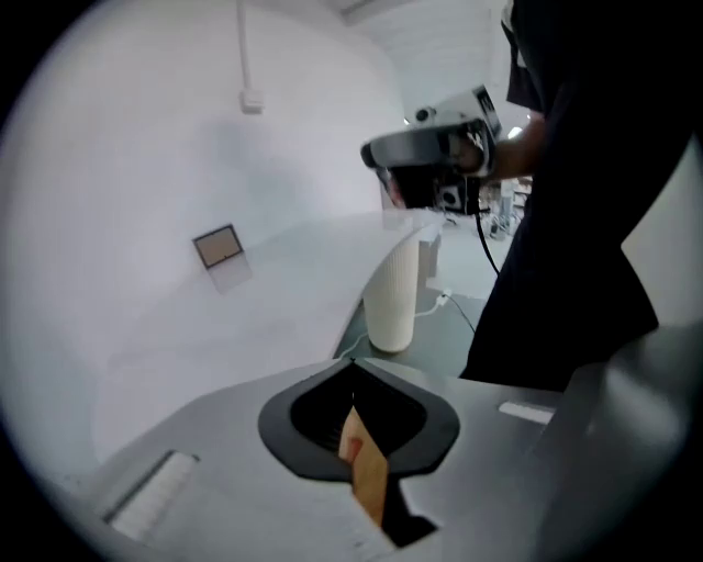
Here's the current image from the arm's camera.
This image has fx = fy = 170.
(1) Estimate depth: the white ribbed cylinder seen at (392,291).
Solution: 74.6 cm.
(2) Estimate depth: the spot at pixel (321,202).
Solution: 86.1 cm.
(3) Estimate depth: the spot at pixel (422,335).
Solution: 101.1 cm.
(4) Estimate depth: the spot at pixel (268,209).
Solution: 64.1 cm.
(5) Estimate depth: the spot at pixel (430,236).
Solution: 135.5 cm.
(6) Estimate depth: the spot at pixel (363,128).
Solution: 100.2 cm.
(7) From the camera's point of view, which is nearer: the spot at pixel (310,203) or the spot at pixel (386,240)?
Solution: The spot at pixel (386,240).
